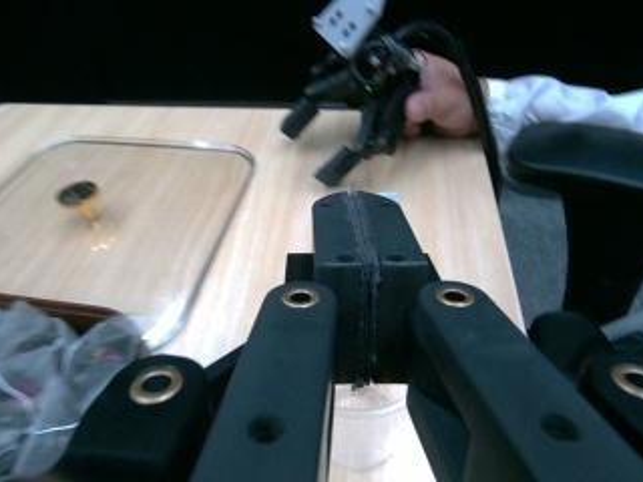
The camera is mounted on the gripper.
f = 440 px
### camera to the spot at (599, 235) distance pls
Maybe 0.396 metres.

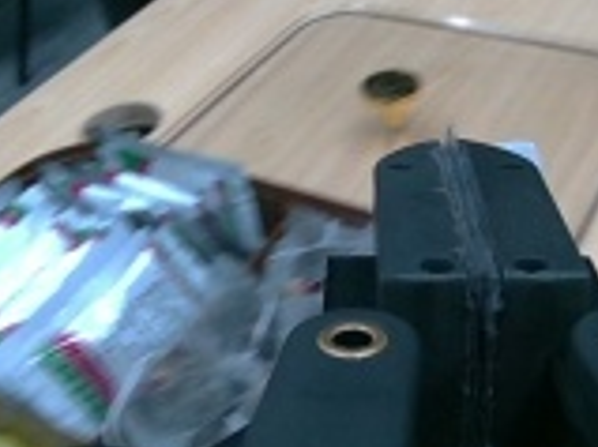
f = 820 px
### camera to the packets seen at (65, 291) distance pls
Maybe 0.311 metres.

